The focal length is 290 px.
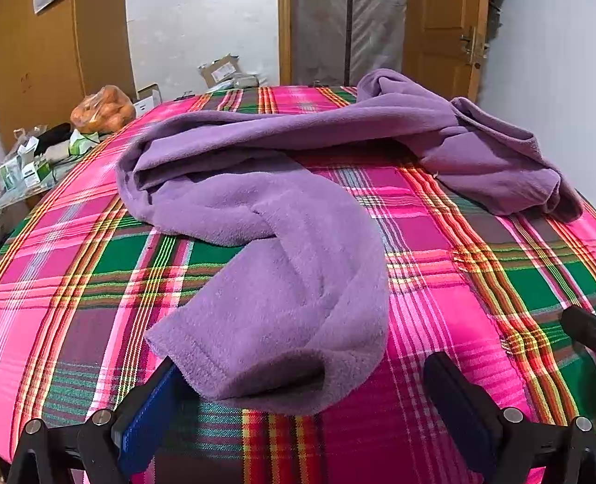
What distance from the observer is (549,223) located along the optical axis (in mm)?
199

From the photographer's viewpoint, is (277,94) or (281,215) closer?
(281,215)

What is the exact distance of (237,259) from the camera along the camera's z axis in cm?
15.6

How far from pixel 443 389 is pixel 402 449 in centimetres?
2.8

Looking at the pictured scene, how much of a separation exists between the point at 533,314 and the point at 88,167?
0.504 meters

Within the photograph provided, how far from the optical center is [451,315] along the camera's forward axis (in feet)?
0.420

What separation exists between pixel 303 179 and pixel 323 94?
42.4 cm

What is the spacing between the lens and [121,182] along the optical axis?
213 mm

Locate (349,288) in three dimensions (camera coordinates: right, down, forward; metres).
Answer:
(0.022, 0.020, 0.121)

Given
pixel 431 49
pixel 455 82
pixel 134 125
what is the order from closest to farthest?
pixel 134 125, pixel 455 82, pixel 431 49

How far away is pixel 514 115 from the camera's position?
2.952ft

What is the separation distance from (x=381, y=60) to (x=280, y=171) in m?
2.016

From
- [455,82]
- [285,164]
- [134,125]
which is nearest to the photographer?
[285,164]

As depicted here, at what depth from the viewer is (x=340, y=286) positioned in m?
0.126

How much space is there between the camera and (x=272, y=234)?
164mm

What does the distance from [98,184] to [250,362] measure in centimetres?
29.4

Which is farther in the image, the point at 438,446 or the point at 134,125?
the point at 134,125

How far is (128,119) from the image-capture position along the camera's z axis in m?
1.005

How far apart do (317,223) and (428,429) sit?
0.113 meters

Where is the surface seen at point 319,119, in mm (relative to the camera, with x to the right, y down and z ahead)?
(15, -90, 197)

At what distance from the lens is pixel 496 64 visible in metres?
0.923

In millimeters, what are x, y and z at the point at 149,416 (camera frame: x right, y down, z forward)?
(-48, 53, 69)

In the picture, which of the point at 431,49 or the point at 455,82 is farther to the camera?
the point at 431,49
